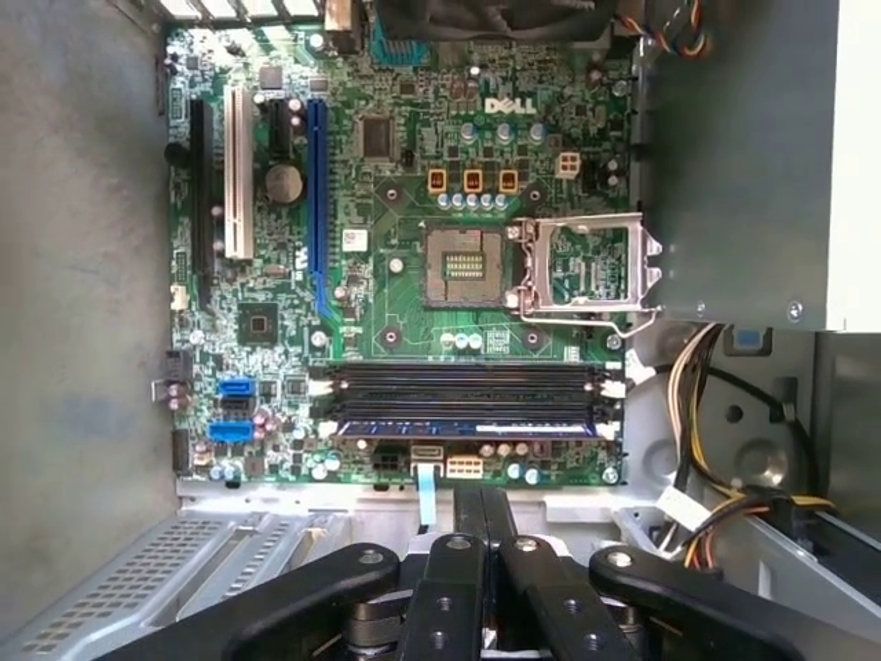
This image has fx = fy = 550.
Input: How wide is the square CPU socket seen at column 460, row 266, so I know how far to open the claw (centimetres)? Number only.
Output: 4.1
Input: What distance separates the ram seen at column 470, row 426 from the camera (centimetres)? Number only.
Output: 27.8
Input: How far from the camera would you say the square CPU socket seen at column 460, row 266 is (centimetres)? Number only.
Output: 28.9
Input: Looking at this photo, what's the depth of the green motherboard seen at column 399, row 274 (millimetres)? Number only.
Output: 291
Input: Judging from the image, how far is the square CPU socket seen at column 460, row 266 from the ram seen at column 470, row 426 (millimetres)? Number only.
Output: 84
